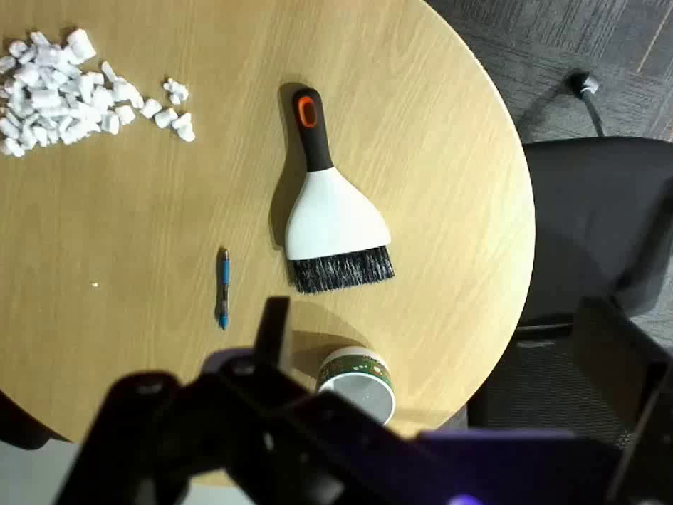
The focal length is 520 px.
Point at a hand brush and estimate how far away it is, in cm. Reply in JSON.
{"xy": [339, 236], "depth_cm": 75.3}
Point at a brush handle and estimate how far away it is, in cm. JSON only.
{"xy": [308, 100], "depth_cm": 64.9}
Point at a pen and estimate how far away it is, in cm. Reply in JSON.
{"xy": [225, 262], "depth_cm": 77.6}
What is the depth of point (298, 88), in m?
0.664
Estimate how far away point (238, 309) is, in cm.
81.6
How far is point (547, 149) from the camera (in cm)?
101.6
